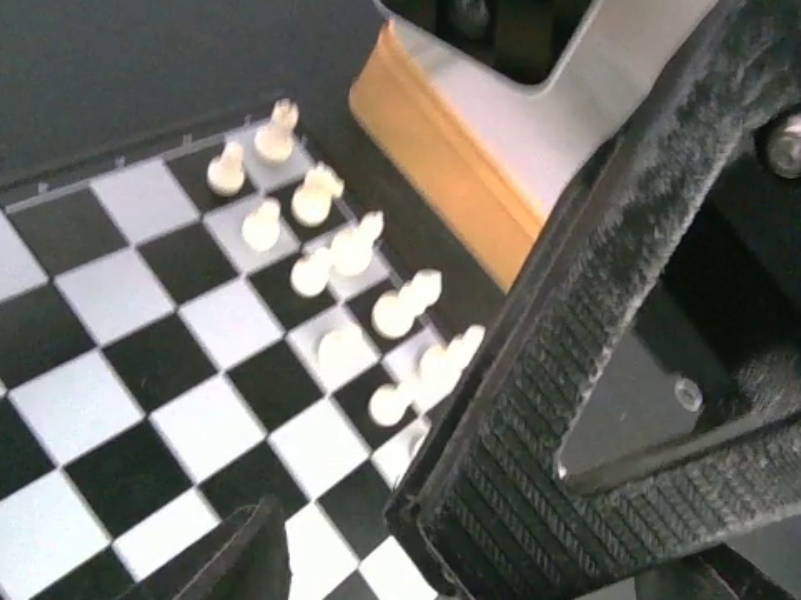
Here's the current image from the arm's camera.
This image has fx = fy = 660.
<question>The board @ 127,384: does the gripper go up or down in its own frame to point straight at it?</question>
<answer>down</answer>
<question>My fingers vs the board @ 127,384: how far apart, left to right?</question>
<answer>left by 12.7 cm</answer>
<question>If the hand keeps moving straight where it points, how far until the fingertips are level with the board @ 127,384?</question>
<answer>13.4 cm</answer>
